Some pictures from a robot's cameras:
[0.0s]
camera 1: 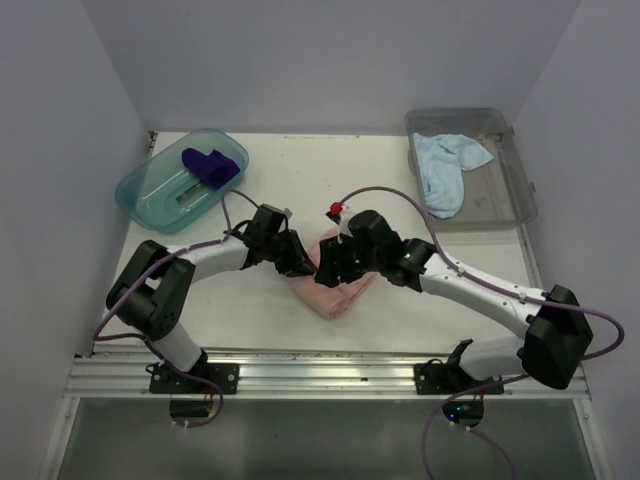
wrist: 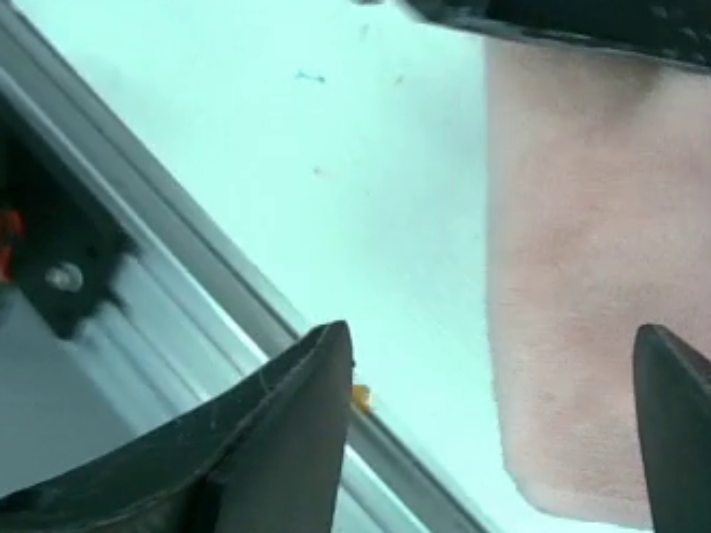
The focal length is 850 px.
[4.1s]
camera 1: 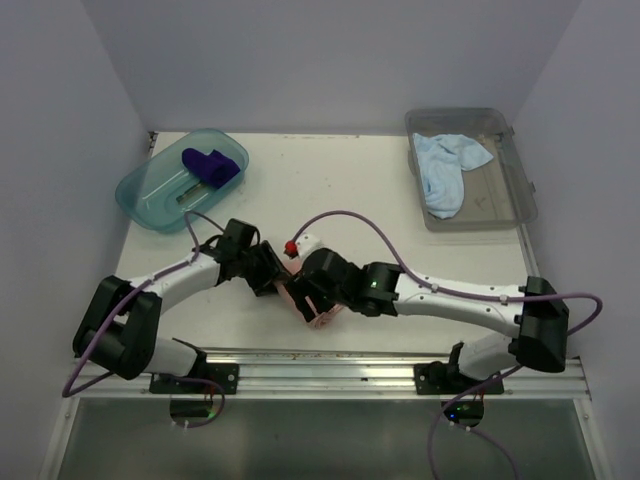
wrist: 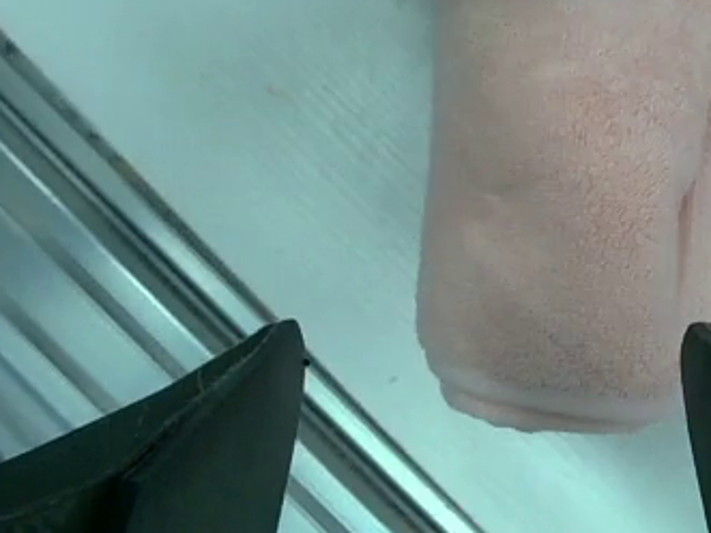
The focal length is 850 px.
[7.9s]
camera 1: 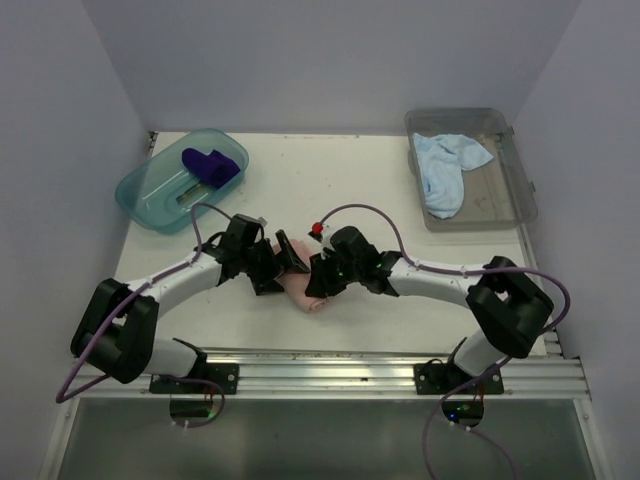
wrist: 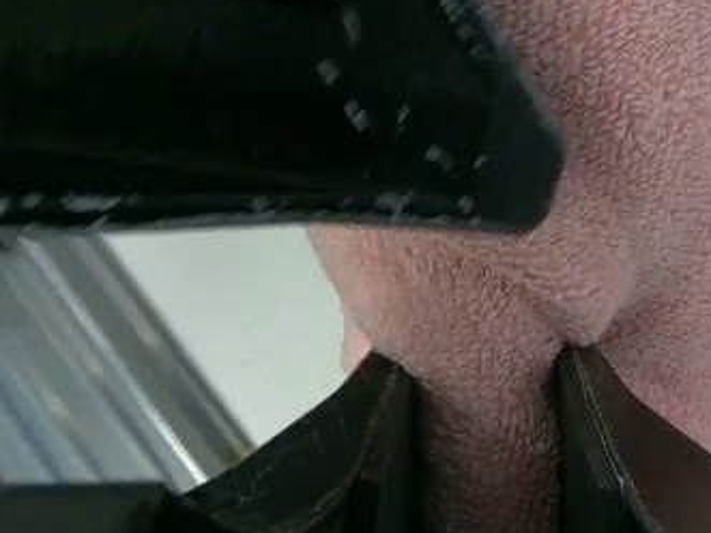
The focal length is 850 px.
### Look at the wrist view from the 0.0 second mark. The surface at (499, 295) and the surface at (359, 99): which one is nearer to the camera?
the surface at (499, 295)

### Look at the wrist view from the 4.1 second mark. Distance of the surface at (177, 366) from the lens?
approximately 31.3cm

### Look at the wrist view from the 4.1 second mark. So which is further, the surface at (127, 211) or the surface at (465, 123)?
the surface at (127, 211)

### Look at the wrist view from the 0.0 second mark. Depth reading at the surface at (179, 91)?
approximately 37.7cm

